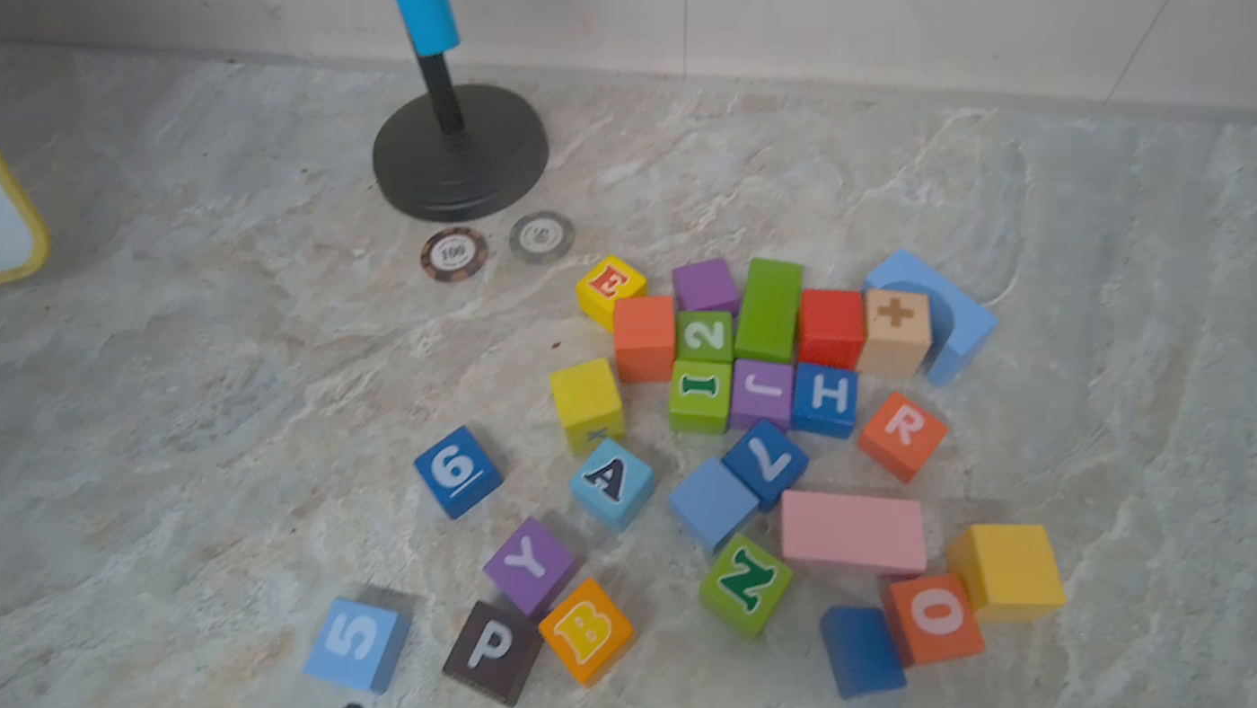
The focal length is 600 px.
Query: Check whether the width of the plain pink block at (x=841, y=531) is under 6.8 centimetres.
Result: Yes
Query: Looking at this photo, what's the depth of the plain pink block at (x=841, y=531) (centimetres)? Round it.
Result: 27 centimetres
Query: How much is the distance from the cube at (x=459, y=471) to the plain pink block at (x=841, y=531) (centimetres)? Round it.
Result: 18 centimetres
